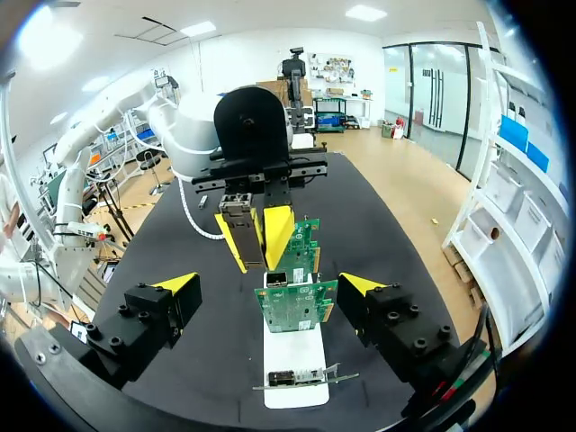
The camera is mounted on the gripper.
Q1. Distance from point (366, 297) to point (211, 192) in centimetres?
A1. 55.2 cm.

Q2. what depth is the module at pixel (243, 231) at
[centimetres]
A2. 9.2 cm.

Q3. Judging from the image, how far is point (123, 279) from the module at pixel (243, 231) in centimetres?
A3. 42.0 cm.

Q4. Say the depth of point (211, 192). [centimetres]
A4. 56.0 cm.

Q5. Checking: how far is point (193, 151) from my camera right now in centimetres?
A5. 30.2 cm.

